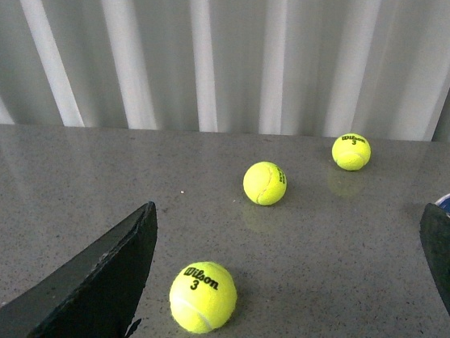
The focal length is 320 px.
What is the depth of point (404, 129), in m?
0.72
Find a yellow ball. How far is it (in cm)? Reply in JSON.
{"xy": [202, 293], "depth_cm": 31.0}
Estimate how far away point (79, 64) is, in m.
0.64
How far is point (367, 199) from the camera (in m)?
0.54
